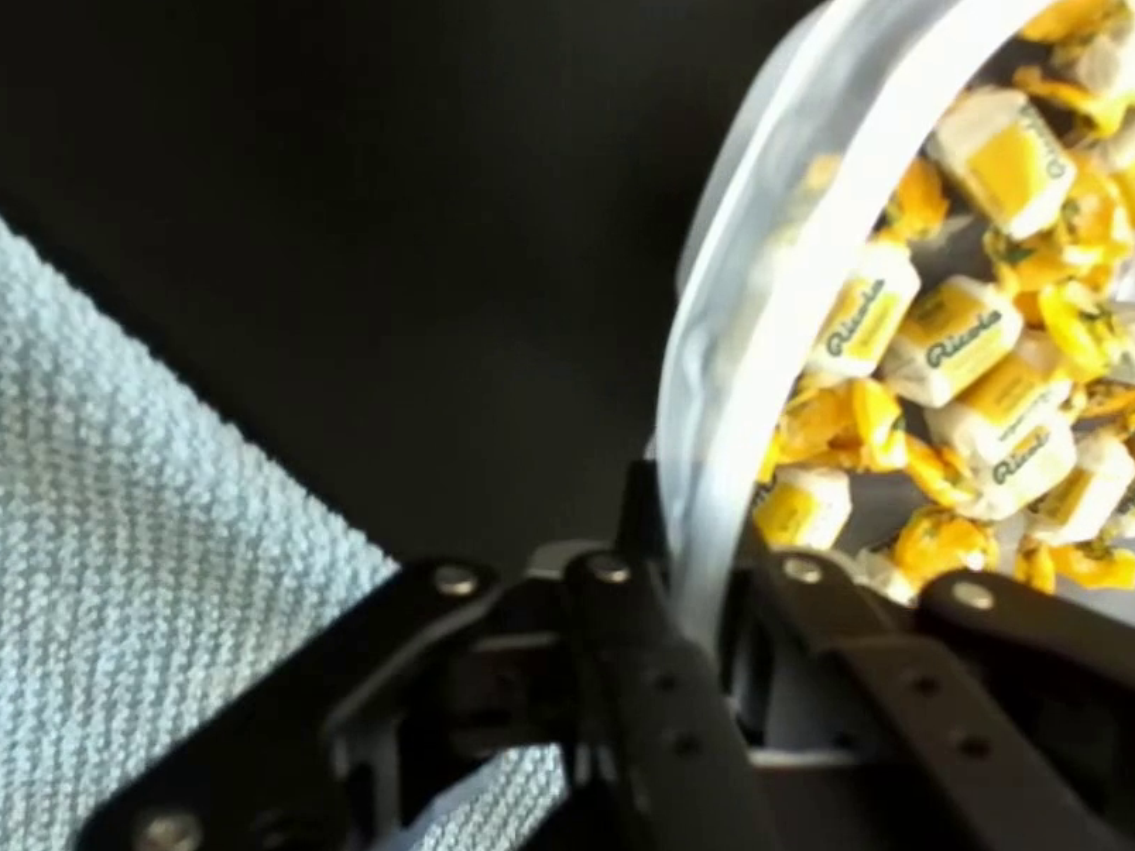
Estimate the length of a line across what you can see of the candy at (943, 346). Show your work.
True size ≈ 2.4 cm
Edge pixels: (895, 395), (997, 292)
Size in pixels = √((997 - 895)² + (395 - 292)²) = 145 px
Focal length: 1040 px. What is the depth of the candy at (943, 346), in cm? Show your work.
Distance from the camera = focal length × true size / size in pixels = 1040 × 2.4 / 145 = 17.2 cm
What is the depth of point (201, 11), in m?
0.153
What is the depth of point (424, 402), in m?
0.195
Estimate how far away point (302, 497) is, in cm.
19.7
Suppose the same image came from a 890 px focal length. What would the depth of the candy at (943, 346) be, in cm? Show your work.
Distance from the camera = focal length × true size / size in pixels = 890 × 2.4 / 145 = 14.7 cm
